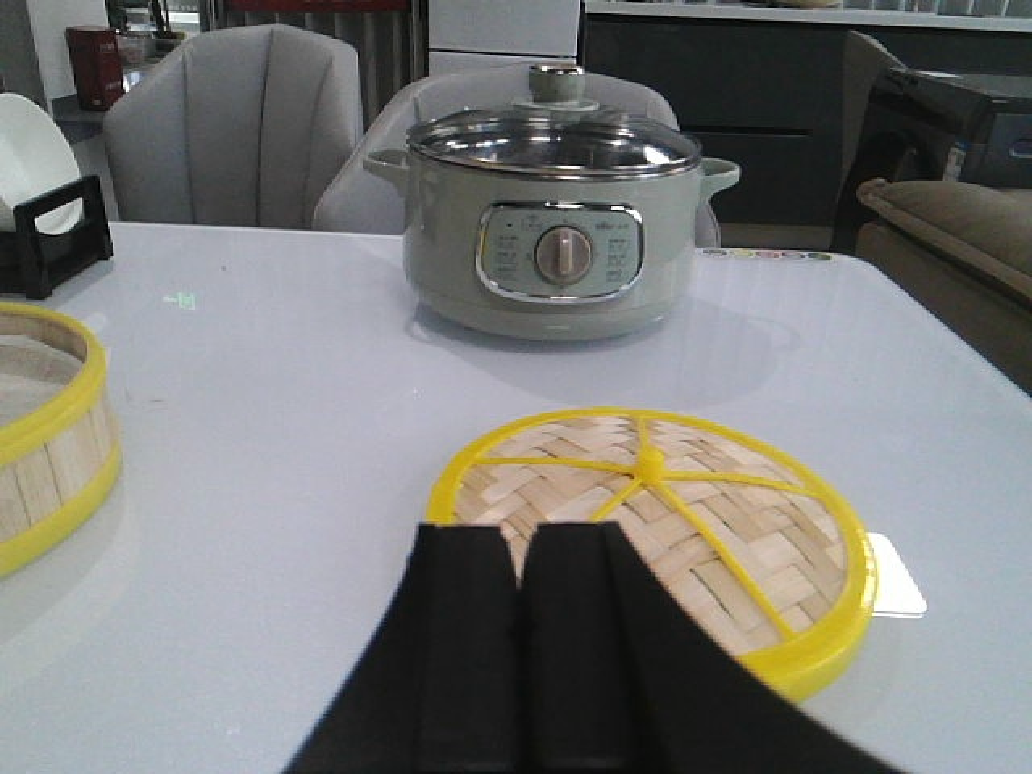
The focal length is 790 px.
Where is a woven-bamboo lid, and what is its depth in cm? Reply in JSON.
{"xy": [750, 540], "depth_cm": 36.2}
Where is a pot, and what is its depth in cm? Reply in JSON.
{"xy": [553, 202], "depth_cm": 54.9}
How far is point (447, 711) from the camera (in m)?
0.077
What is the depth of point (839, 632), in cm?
32.9
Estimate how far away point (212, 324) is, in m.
0.637
